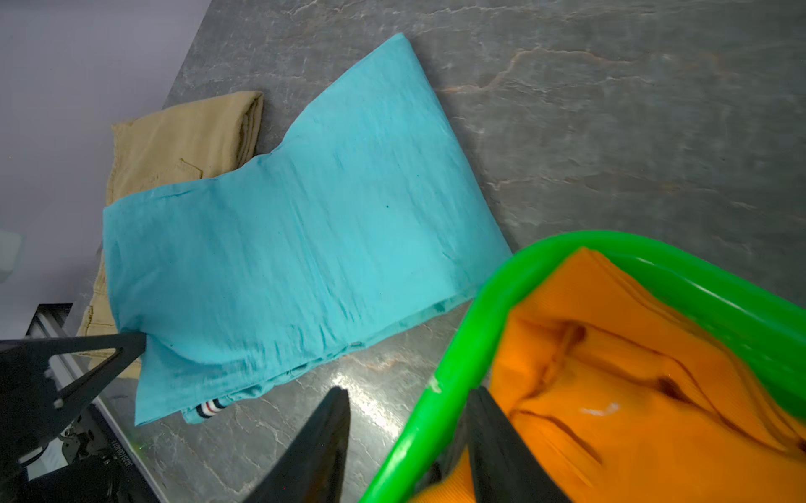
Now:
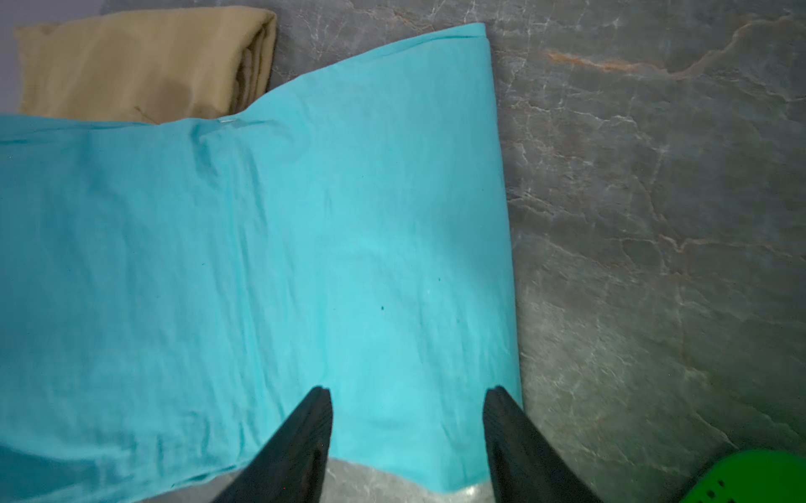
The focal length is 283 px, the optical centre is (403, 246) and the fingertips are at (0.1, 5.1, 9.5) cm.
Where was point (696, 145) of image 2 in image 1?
[499, 125]
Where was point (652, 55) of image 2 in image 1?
[470, 80]
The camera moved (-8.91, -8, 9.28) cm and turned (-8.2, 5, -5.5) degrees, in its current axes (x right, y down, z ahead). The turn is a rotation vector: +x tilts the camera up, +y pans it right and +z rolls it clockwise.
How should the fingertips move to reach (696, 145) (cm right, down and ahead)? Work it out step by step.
In image 1: (499, 125)
Lens distortion: small
Without the rotation = (499, 125) rotated by (8.2, -5, 5.5) degrees = (492, 87)
Shift in x = 492 - 696 = -204 px
Pixels from centre = 492 - 403 = 89 px
Depth = (focal length * move right - pixels from centre * move ahead) / shift = (283 * (-8.91) - 89 * 9.28) / (-204) = (-2521.53 - 825.92) / (-204) = -3347.45 / (-204) = 16.4 cm
Right of the camera ~ 17.1 cm
Down from the camera ~ -5.5 cm
Offset = (right, down, depth) - fingertips = (17.1, -5.5, 16.4) - (0.1, 5.1, 9.5) = (17.0, -10.6, 6.9) cm
Would closing now pinch that exact spot? no
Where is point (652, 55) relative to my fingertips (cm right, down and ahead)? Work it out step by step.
In image 1: (470, 80)
Lens distortion: small
Without the rotation = (470, 80) rotated by (8.2, -5, 5.5) degrees = (468, 31)
Shift in x = 468 - 652 = -184 px
Pixels from centre = 468 - 403 = 65 px
Depth = (focal length * move right - pixels from centre * move ahead) / shift = (283 * (-8.91) - 65 * 9.28) / (-184) = (-2521.53 - 603.2) / (-184) = -3124.73 / (-184) = 17.0 cm
Right of the camera ~ 15.0 cm
Down from the camera ~ -10.7 cm
Offset = (right, down, depth) - fingertips = (15.0, -10.7, 17.0) - (0.1, 5.1, 9.5) = (14.9, -15.8, 7.5) cm
Would closing now pinch that exact spot? no
